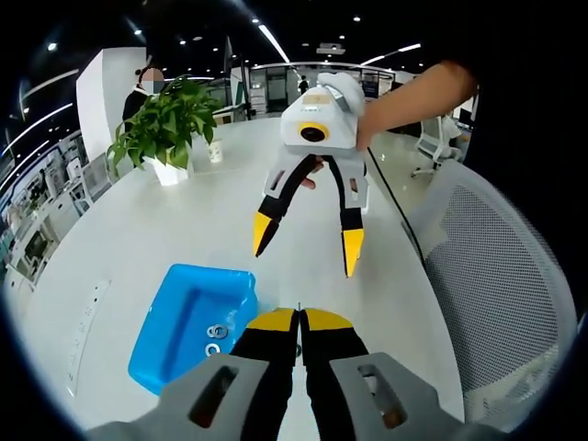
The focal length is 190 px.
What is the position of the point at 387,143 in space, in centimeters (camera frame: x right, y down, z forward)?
(184.4, -158.5, 346.9)

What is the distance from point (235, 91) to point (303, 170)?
1801 millimetres

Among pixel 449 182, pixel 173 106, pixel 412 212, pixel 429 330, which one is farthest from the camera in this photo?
pixel 173 106

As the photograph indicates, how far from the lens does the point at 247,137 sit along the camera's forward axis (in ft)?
3.11

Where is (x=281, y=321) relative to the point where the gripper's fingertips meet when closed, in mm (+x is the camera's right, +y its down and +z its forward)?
(-12, -6, -24)

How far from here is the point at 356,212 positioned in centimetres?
19.1

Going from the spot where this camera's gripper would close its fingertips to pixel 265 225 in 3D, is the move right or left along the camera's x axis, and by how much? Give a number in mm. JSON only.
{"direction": "left", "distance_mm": 39}

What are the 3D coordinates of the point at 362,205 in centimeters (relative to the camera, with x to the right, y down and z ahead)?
(6.6, -1.6, 19.1)

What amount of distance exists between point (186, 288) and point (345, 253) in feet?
0.71

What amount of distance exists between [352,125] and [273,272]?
0.22m

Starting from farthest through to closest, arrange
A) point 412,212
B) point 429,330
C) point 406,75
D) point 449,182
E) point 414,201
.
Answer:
point 406,75, point 414,201, point 412,212, point 449,182, point 429,330

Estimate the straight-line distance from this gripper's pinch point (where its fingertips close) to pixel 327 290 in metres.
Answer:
0.14

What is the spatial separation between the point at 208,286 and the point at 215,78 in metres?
5.93

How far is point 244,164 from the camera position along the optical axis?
0.61 metres

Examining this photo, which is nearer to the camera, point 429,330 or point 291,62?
point 429,330

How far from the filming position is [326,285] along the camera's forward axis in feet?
0.82

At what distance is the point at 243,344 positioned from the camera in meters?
0.07

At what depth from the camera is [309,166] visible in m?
0.22

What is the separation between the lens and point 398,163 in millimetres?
2581

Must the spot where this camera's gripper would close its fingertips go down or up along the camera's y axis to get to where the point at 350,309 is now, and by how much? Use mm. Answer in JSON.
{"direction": "down", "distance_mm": 52}

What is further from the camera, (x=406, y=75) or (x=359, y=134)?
(x=406, y=75)

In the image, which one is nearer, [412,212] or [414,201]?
[412,212]

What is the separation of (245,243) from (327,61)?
609.5cm

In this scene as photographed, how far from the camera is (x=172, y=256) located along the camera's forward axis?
29.7 centimetres

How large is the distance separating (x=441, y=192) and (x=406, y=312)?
213 millimetres

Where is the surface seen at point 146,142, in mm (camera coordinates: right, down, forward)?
(-408, -211, 374)

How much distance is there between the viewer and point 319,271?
10.63 inches
